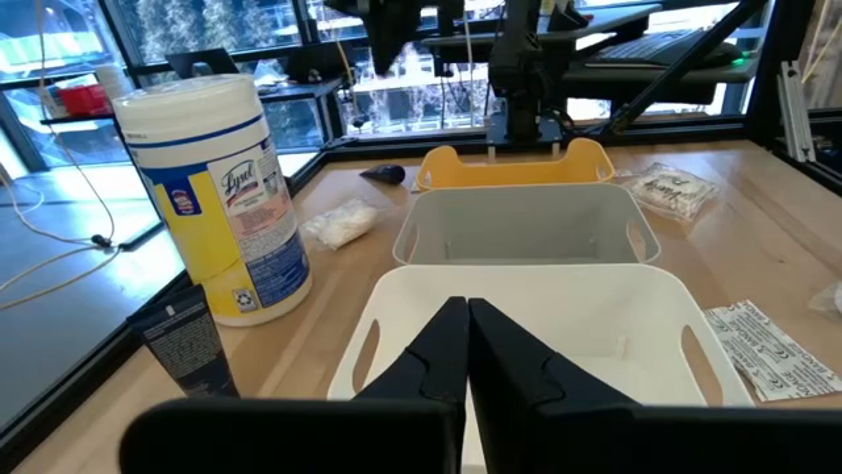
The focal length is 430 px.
What about the white tray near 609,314, within 0.44 m of the jaw tips? (yes/no)
yes

What about the blue label near 279,270, within 0.14 m of the jaw tips? (yes/no)
no

